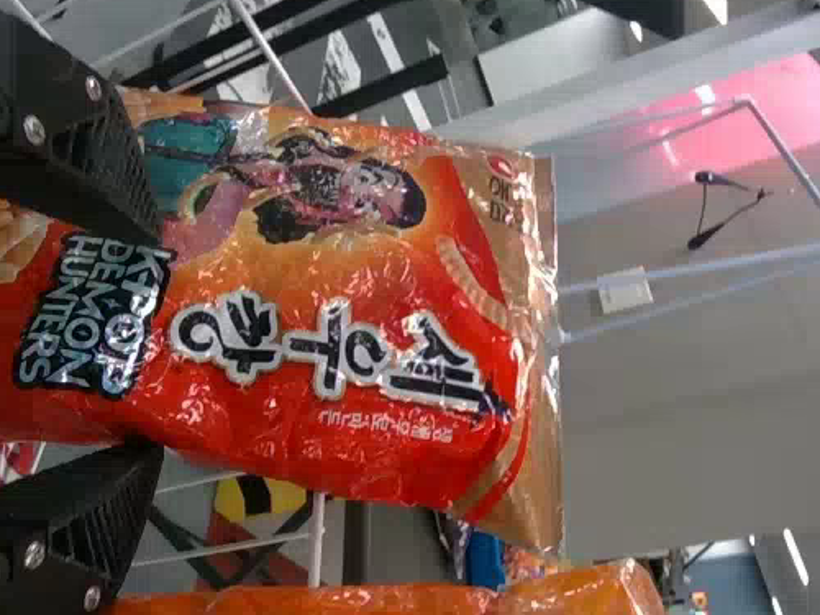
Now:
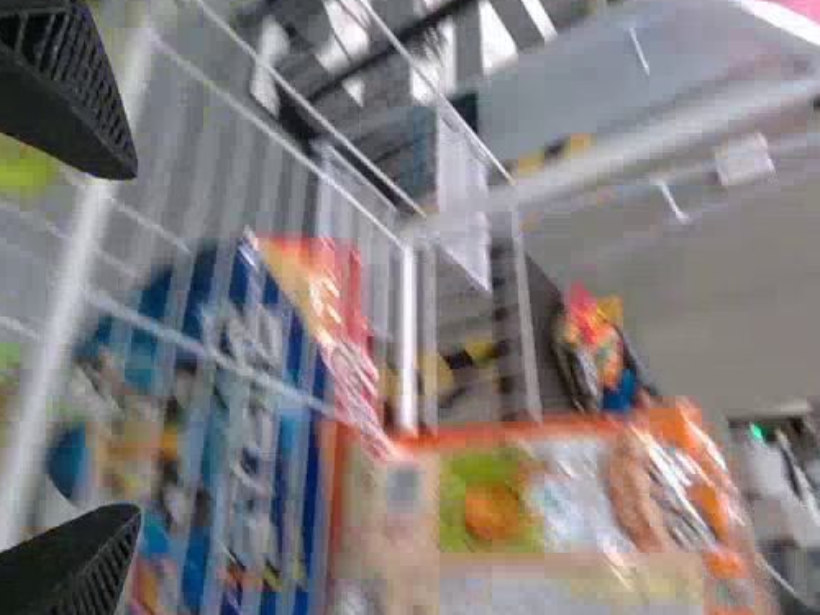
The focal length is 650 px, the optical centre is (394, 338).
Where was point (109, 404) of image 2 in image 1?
out of view
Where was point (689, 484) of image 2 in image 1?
out of view
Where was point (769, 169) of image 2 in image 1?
[648, 297]
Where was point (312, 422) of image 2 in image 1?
out of view
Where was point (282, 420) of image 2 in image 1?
out of view
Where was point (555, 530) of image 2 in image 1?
out of view
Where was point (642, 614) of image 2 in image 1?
out of view
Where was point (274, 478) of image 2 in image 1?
out of view
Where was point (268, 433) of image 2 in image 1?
out of view
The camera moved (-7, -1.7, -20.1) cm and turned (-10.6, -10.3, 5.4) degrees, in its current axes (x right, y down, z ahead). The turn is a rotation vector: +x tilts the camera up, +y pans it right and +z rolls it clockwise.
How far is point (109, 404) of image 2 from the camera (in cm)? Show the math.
In image 1: out of view, so can't triangulate
Estimated depth ≈ 42.9 cm
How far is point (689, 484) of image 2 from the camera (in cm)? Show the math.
In image 1: out of view, so can't triangulate
Estimated depth ≈ 31.4 cm
